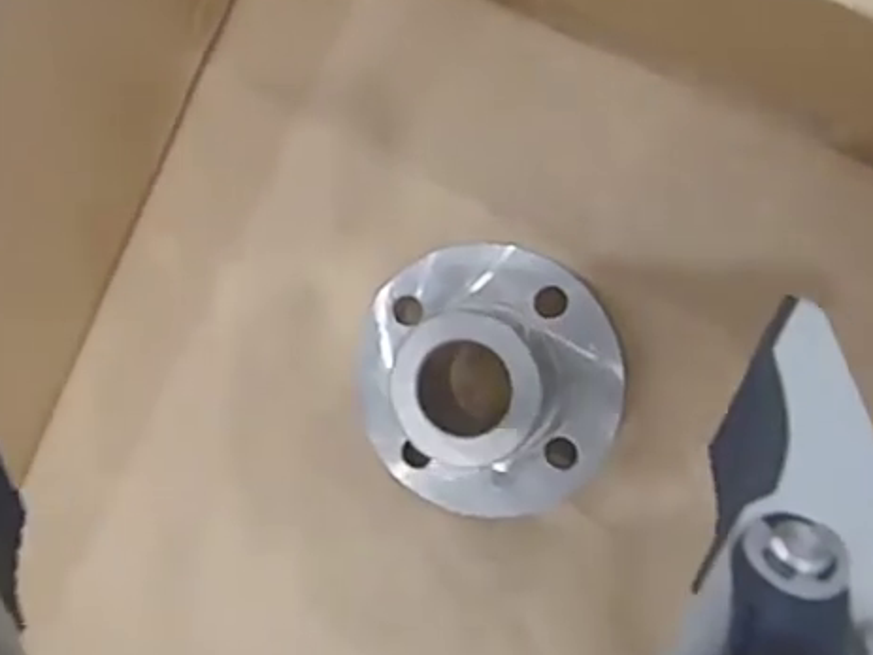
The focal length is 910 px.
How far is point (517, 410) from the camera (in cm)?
17.3
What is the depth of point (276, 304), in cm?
21.1
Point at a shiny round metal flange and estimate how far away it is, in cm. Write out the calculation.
Location: (487, 355)
Edge pixels: (490, 244), (490, 516)
Size in pixels = 516 − 244 = 272 px
Real size ≈ 5.6 cm
Depth = focal length × real size ÷ size in pixels = 910 × 5.6 ÷ 272 = 18.7 cm
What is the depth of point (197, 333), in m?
0.219
